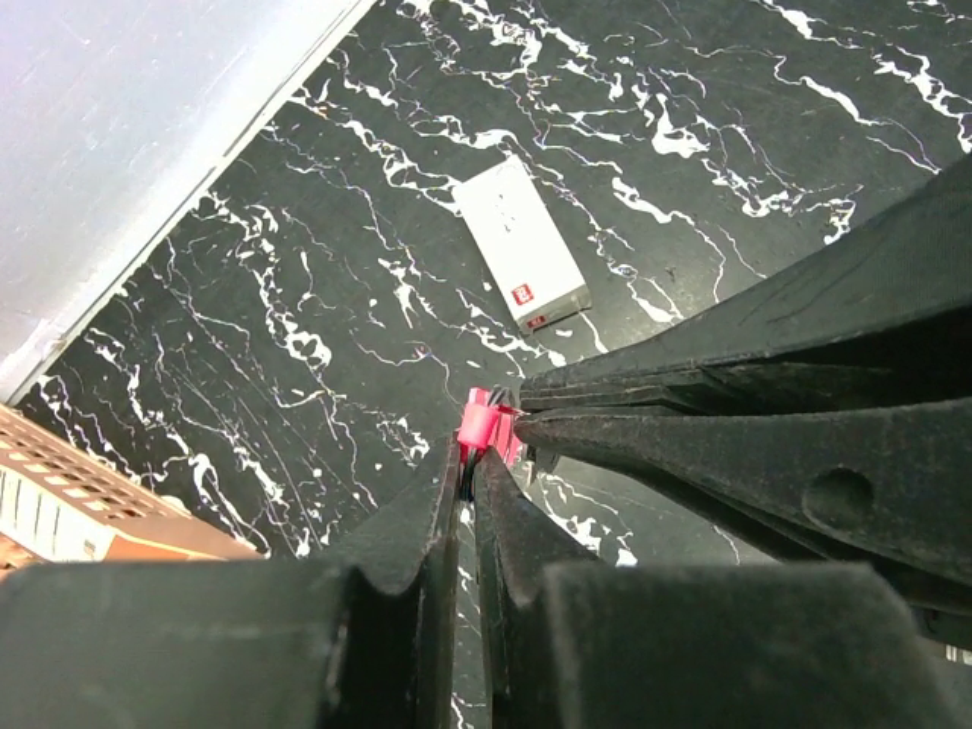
[request] Along its longest axis, how long is the small white rectangular box (m)? Leave out the unit.
[reply] 0.116
[request] how wide is the small white rectangular box, more than 0.04 m? Return a boolean.
[reply] True
[request] In this picture, how far from the camera is the small white rectangular box (m)? Leave out the unit.
[reply] 0.401
